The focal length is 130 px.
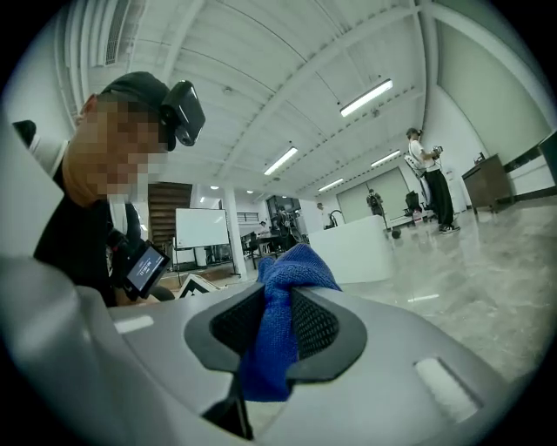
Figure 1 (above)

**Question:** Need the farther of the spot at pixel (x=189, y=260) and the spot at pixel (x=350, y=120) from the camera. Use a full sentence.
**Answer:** In this photo, of the spot at pixel (x=189, y=260) and the spot at pixel (x=350, y=120), the more distant one is the spot at pixel (x=189, y=260).

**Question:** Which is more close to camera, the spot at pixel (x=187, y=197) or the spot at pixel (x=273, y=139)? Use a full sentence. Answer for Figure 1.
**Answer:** Of the spot at pixel (x=187, y=197) and the spot at pixel (x=273, y=139), the lower depth value goes to the spot at pixel (x=273, y=139).

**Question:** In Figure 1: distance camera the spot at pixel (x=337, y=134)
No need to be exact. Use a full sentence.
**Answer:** Looking through the camera, the spot at pixel (x=337, y=134) is about 2.8 m away.

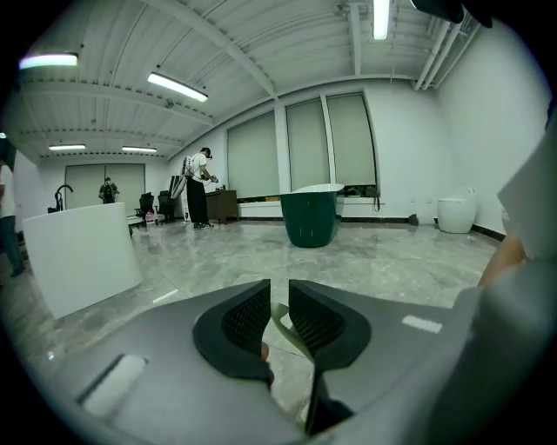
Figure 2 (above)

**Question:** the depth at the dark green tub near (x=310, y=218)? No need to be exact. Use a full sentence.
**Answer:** The depth of the dark green tub near (x=310, y=218) is 1.1 m.

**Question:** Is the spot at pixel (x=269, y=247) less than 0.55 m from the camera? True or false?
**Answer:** False

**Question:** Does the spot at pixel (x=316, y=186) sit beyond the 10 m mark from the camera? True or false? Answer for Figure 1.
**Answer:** False

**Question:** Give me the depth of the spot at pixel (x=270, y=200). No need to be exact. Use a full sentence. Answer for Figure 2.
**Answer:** The camera is separated from the spot at pixel (x=270, y=200) by 2.9 m.

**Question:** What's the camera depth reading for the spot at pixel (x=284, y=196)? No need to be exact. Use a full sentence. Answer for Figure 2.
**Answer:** The camera depth at the spot at pixel (x=284, y=196) is 1.1 m.

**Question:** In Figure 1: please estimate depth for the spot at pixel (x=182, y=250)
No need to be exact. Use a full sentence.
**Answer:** The picture puts the spot at pixel (x=182, y=250) at a depth of 3.0 m.

